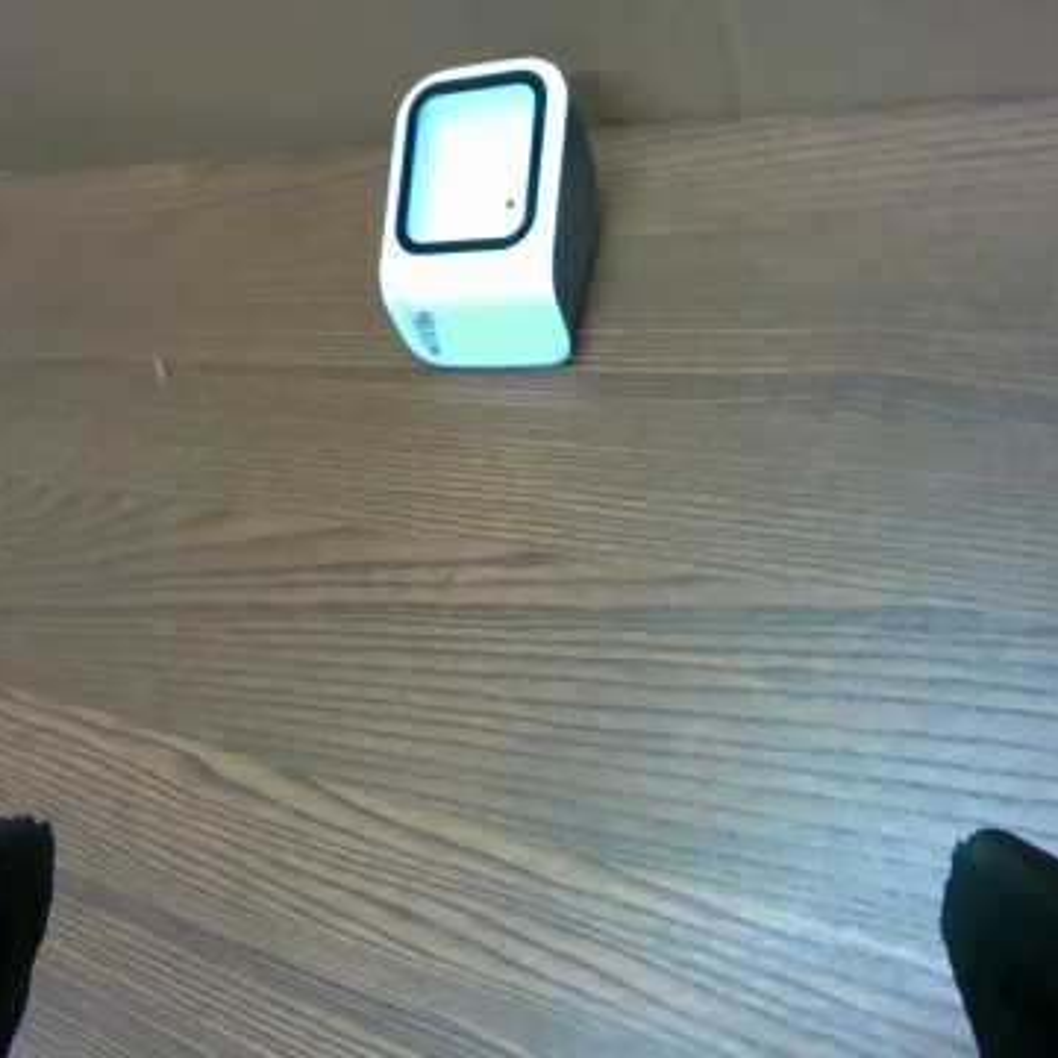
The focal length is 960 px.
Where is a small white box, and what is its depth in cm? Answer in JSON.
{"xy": [489, 233], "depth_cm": 43.3}
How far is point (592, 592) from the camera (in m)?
0.413
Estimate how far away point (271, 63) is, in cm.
57.4
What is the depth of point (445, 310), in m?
0.452
